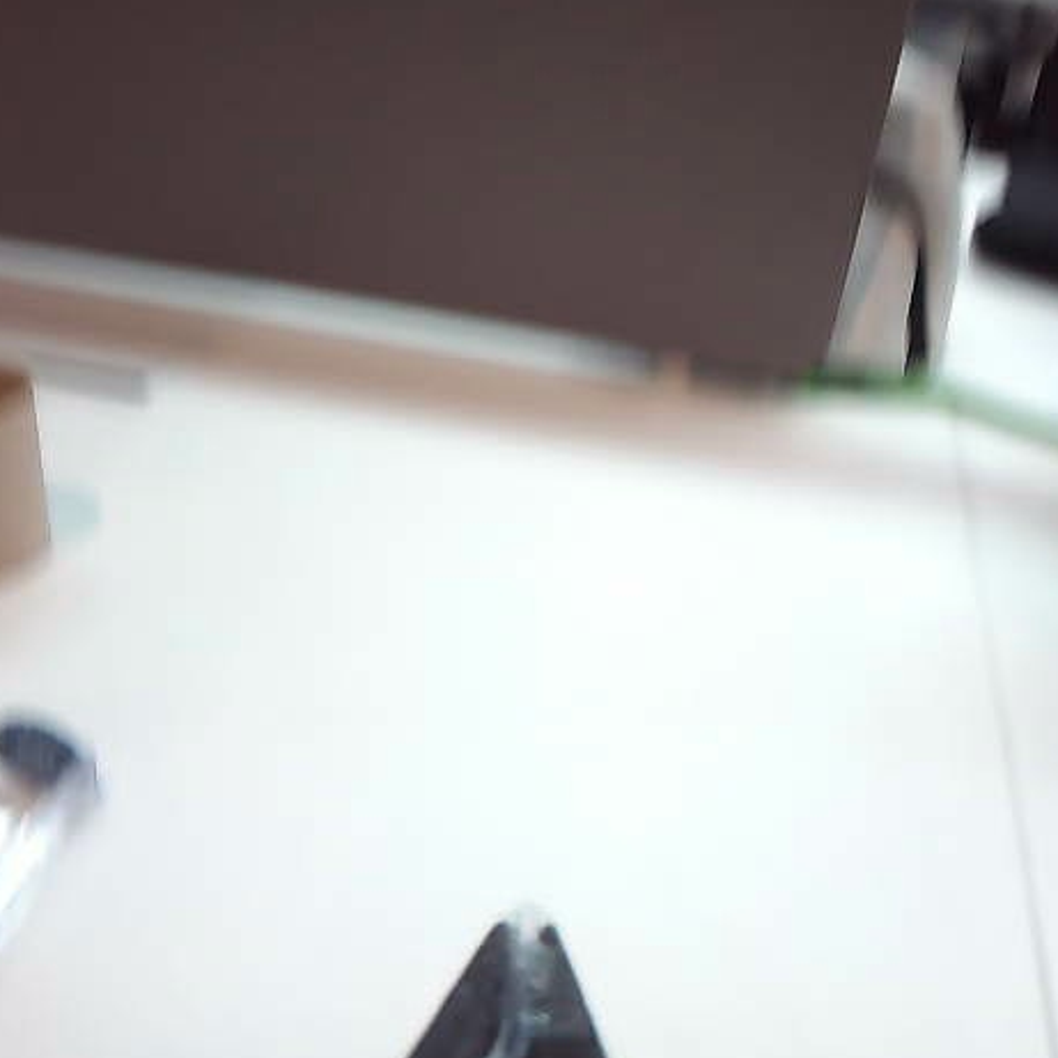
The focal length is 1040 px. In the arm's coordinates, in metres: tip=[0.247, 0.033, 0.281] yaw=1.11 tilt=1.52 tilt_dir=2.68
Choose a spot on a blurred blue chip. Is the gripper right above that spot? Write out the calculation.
Blurred blue chip: pixel (33, 751)
Spot straight below the gripper: below the image
Error right in the image ≈ -0.196 m
Error up in the image ≈ 0.212 m
Image right, in the arm's axes = (cos(yaw), sin(yaw)) = (cos(1.11), sin(1.11)) = (0.445, 0.896)
Image up, in the arm's axes = (-sin(yaw), cos(yaw)) = (-0.896, 0.445)
Move = error right × image right + error up × image up = -0.196 × (0.445, 0.896) + 0.212 × (-0.896, 0.445) = (-0.277, -0.081) m
Goal = tip + move = (0.247, 0.033) + (-0.277, -0.081) = (-0.030, -0.048) m
Length of the move = √((-0.277)² + (-0.081)²) = 0.289 m
Lined up (within 0.02 m)? 0.289 ≥ 0.02, so no
